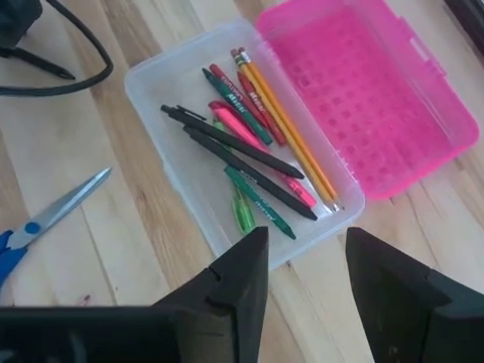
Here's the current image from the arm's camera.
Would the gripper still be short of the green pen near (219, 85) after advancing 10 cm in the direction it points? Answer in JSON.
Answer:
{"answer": true}
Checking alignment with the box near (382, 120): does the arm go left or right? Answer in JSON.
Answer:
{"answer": "right"}
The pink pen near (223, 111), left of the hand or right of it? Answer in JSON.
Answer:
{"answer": "left"}
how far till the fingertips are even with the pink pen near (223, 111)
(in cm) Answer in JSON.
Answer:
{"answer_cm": 21.7}
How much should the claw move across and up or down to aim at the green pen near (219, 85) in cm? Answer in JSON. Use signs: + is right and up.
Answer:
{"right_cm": -6.8, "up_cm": 3.4}
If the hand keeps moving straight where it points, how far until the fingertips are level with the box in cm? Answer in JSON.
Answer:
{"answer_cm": 23.9}
